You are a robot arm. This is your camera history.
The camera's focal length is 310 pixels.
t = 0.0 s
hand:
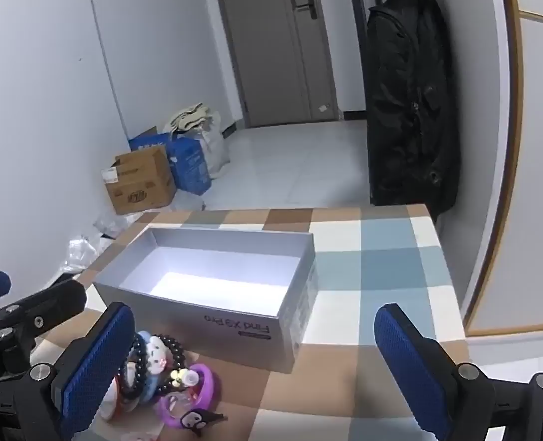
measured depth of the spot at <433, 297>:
9.5 in
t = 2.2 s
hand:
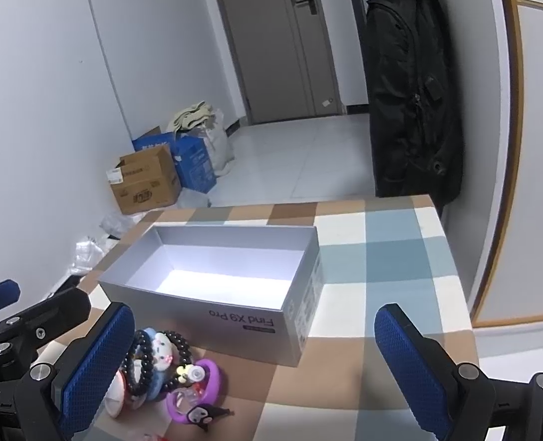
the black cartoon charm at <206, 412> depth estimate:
6.5 in
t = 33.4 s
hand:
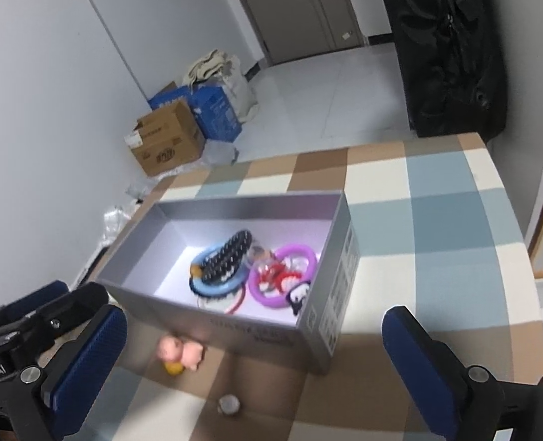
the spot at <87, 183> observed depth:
40.9 in
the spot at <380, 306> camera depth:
7.5 in
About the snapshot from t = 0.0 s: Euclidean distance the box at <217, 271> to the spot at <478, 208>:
15.4 in
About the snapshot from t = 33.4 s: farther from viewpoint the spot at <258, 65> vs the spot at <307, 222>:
the spot at <258, 65>
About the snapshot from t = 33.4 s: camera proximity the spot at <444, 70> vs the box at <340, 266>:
the box at <340, 266>
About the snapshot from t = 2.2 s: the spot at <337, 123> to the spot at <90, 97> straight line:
68.8 in
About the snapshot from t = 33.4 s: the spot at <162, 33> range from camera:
55.2 in
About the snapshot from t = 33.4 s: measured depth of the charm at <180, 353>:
7.8 in
